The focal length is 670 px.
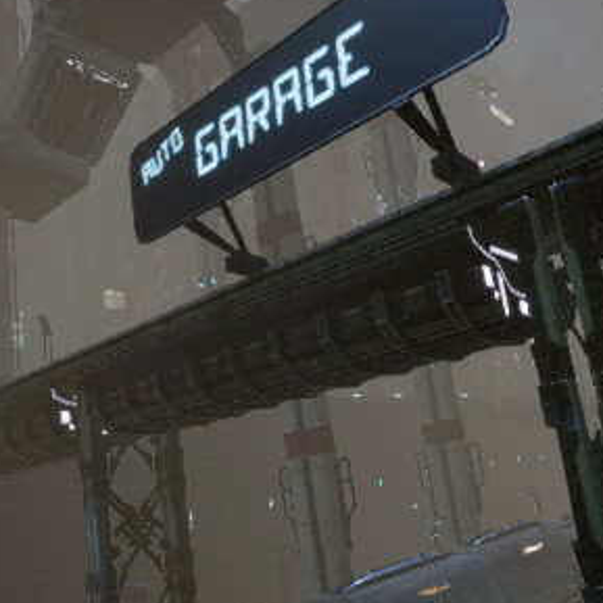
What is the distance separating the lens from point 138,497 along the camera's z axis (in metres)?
33.6

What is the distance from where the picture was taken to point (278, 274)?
510 inches

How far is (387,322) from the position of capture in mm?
11712

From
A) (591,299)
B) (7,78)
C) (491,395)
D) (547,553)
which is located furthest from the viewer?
(491,395)

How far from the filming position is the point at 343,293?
1241 centimetres

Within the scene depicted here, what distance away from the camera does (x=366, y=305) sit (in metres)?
12.2

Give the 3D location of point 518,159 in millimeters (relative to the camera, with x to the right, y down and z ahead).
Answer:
(3064, -1976, 9446)

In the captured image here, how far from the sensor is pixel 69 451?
838 inches

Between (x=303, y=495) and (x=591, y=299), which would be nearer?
(x=591, y=299)

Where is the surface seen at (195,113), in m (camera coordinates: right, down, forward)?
(-1.89, -3.33, 12.21)

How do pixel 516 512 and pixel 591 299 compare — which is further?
pixel 516 512

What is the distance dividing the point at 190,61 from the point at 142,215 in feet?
138

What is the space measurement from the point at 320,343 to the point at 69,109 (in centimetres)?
2445

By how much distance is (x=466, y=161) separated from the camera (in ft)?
32.3

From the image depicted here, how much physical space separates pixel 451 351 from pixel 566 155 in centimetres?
441

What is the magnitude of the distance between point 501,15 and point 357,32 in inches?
89.4

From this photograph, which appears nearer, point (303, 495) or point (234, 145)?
point (234, 145)

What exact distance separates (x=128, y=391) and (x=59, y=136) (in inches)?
803

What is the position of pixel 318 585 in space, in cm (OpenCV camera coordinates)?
(65, 1084, 2485)

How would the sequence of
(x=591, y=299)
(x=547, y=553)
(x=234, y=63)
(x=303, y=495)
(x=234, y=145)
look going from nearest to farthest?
(x=591, y=299) < (x=234, y=145) < (x=303, y=495) < (x=547, y=553) < (x=234, y=63)

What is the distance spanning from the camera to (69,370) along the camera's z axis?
1876 centimetres

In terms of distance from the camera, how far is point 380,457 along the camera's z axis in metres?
49.9

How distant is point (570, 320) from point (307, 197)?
193 feet
